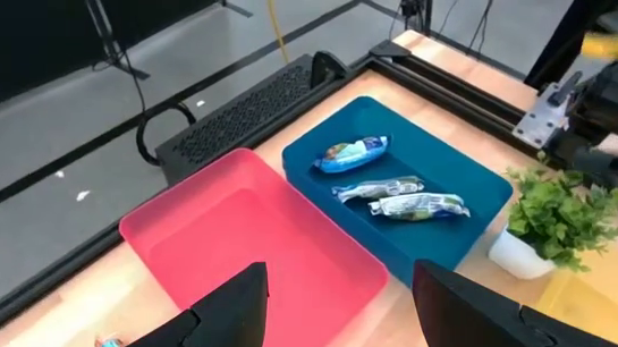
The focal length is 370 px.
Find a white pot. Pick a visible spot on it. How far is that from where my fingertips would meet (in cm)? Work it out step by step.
Where the fingertips would meet: pixel (338, 272), depth ~ 11.0 cm
White pot: pixel (511, 254), depth ~ 44.1 cm
Forward = object depth - fingertip depth = 44.1 - 11.0 = 33.1 cm
Right of the fingertips ~ 24.0 cm
Down from the fingertips ~ 3.7 cm
Total distance = sqrt(forward**2 + right**2 + down**2) = sqrt(33.1**2 + 24.0**2 + 3.7**2) = 41.1 cm
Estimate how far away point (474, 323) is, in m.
0.075
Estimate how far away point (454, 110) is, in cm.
63.2
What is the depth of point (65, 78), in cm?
194.5
